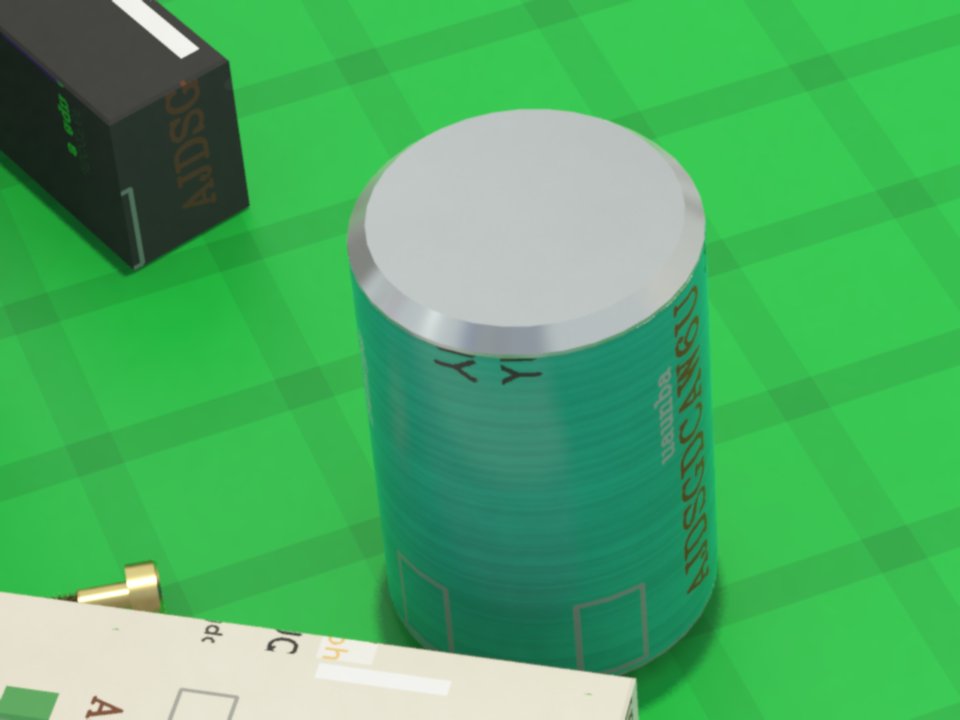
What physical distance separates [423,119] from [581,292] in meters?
0.216

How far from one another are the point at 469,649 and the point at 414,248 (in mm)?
100

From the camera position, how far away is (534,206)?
834 millimetres

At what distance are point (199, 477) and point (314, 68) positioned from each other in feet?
0.478

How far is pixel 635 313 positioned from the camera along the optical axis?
81.3 centimetres

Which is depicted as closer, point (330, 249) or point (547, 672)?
point (547, 672)

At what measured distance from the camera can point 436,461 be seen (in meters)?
0.840

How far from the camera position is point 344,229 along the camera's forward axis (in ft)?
3.267

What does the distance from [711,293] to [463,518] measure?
0.145 metres

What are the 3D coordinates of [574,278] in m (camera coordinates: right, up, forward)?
(0.019, 0.016, 0.818)

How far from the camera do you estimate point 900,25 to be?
103.7 cm

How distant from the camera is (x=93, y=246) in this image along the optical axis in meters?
0.998

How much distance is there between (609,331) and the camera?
2.661ft

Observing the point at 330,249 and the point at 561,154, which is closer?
the point at 561,154

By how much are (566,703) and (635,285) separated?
87mm

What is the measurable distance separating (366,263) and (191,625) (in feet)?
0.284

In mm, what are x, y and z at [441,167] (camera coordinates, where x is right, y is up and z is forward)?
(-8, 40, 845)

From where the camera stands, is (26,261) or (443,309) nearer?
(443,309)

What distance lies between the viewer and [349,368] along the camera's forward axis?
0.961 metres

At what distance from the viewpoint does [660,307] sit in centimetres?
81.6

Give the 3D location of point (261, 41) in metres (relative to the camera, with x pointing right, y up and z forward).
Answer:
(-0.057, 0.083, 1.049)
